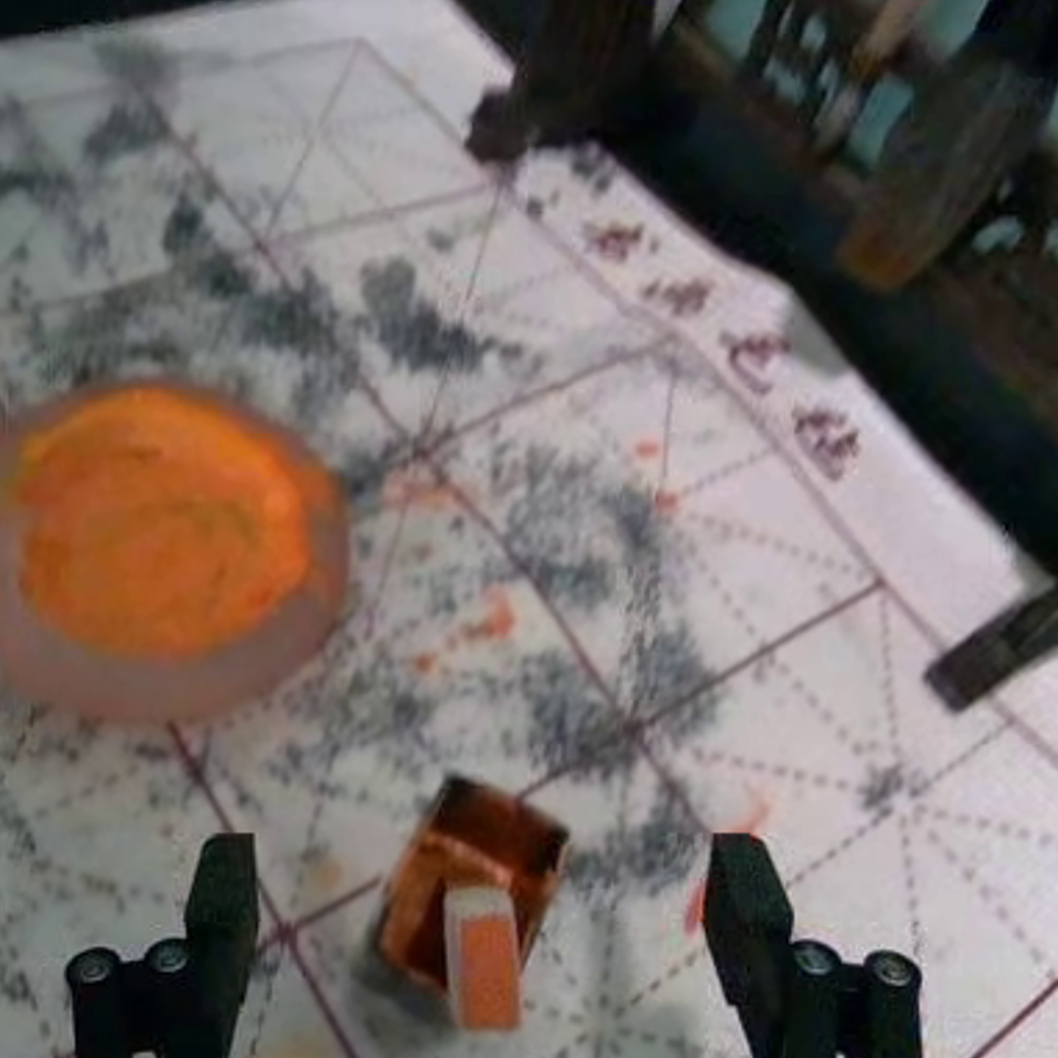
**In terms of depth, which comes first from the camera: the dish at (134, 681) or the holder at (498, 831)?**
the holder

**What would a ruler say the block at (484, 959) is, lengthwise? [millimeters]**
22 millimeters

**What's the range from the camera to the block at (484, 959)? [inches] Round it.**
7 inches

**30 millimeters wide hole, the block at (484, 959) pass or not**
yes

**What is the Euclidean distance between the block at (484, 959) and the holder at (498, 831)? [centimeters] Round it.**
4 centimeters

